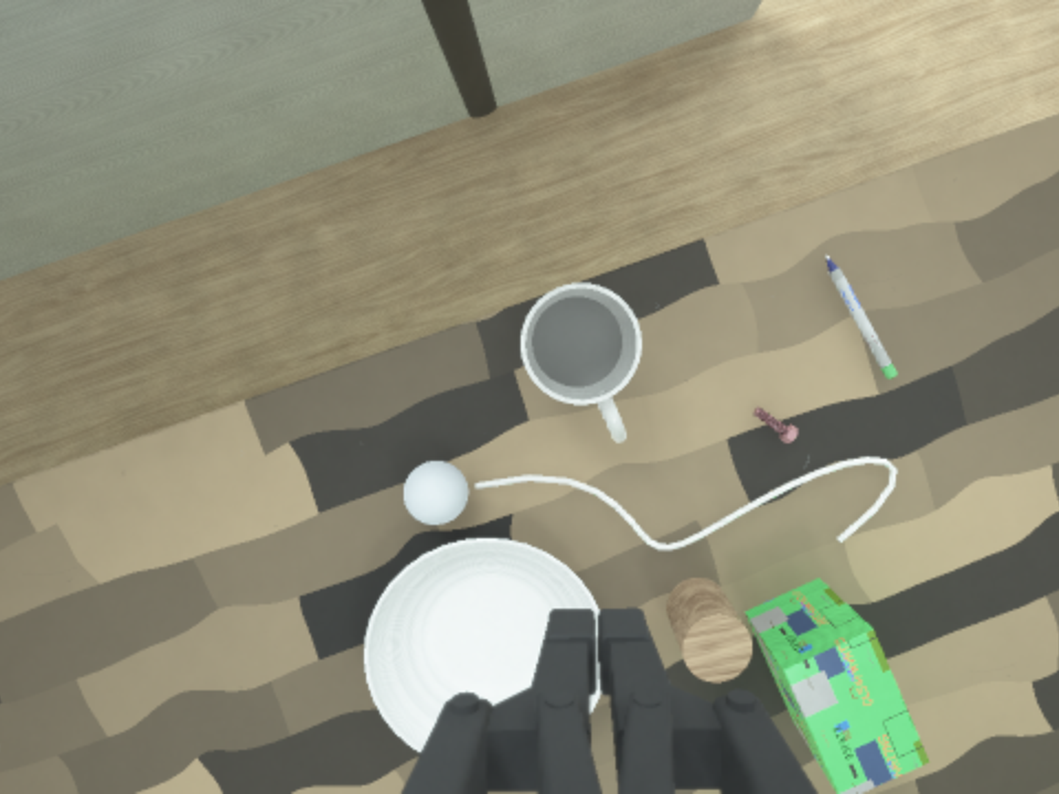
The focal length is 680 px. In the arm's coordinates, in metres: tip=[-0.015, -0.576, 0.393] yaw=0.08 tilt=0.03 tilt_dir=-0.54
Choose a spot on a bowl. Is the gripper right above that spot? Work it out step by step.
Bowl: at (464, 629)
Going straight down, the gripper lands at: (570, 419)
Error right in the picture ≈ -0.083 m
Error up in the picture ≈ -0.165 m
Picture right, in the arm's axes = (cos(yaw), sin(yaw)) = (cos(0.08), sin(0.08)) = (0.997, 0.080)
Picture up, in the arm's axes = (-sin(yaw), cos(yaw)) = (-0.080, 0.997)
Move = error right × picture right + error up × picture up = -0.083 × (0.997, 0.080) + (-0.165) × (-0.080, 0.997) = (-0.070, -0.171) m
Goal = tip + move = (-0.015, -0.576) + (-0.070, -0.171) = (-0.085, -0.747) m
Distance to move = √((-0.070)² + (-0.171)²) = 0.185 m
Lined up (within 0.02 m)? 0.185 ≥ 0.02, so no
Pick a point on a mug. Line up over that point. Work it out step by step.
Mug: at (583, 347)
Going straight down, the gripper lands at: (570, 419)
Error right in the picture ≈ 0.010 m
Error up in the picture ≈ 0.056 m
Picture right, in the arm's axes = (cos(yaw), sin(yaw)) = (cos(0.08), sin(0.08)) = (0.997, 0.080)
Picture up, in the arm's axes = (-sin(yaw), cos(yaw)) = (-0.080, 0.997)
Move = error right × picture right + error up × picture up = 0.010 × (0.997, 0.080) + 0.056 × (-0.080, 0.997) = (0.005, 0.057) m
Goal = tip + move = (-0.015, -0.576) + (0.005, 0.057) = (-0.010, -0.519) m
Distance to move = √(0.005² + 0.057²) = 0.057 m
Lined up already (within 0.02 m)? 0.057 ≥ 0.02, so no
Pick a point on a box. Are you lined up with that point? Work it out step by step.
Box: at (837, 687)
Going straight down, the gripper lands at: (570, 419)
Error right in the picture ≈ 0.176 m
Error up in the picture ≈ -0.168 m
Picture right, in the arm's axes = (cos(yaw), sin(yaw)) = (cos(0.08), sin(0.08)) = (0.997, 0.080)
Picture up, in the arm's axes = (-sin(yaw), cos(yaw)) = (-0.080, 0.997)
Move = error right × picture right + error up × picture up = 0.176 × (0.997, 0.080) + (-0.168) × (-0.080, 0.997) = (0.189, -0.153) m
Goal = tip + move = (-0.015, -0.576) + (0.189, -0.153) = (0.174, -0.729) m
Distance to move = √(0.189² + (-0.153)²) = 0.243 m
Lined up (within 0.02 m)? 0.243 ≥ 0.02, so no
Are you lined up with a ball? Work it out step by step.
Ball: at (435, 492)
Going straight down, the gripper lands at: (570, 419)
Error right in the picture ≈ -0.096 m
Error up in the picture ≈ -0.045 m
Picture right, in the arm's axes = (cos(yaw), sin(yaw)) = (cos(0.08), sin(0.08)) = (0.997, 0.080)
Picture up, in the arm's axes = (-sin(yaw), cos(yaw)) = (-0.080, 0.997)
Move = error right × picture right + error up × picture up = -0.096 × (0.997, 0.080) + (-0.045) × (-0.080, 0.997) = (-0.092, -0.053) m
Goal = tip + move = (-0.015, -0.576) + (-0.092, -0.053) = (-0.107, -0.629) m
Distance to move = √((-0.092)² + (-0.053)²) = 0.106 m
Lined up (within 0.02 m)? 0.106 ≥ 0.02, so no
